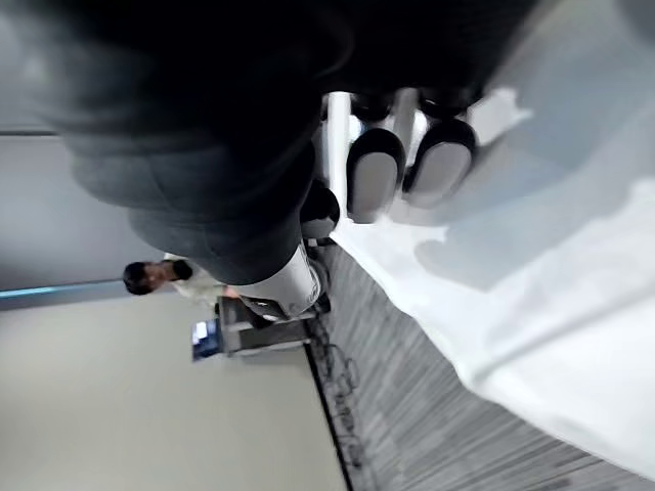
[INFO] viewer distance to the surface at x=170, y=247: 2.9 inches
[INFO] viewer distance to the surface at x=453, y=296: 8.0 inches
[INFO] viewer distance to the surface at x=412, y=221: 8.2 inches
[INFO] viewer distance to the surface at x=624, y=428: 3.9 inches
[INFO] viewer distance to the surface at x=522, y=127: 4.9 inches
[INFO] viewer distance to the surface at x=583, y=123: 3.8 inches
